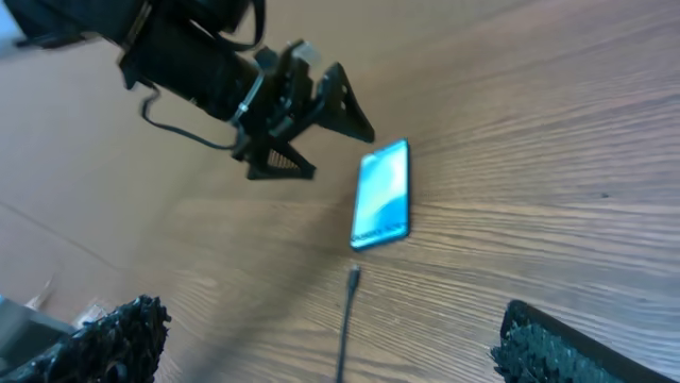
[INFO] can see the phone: Y
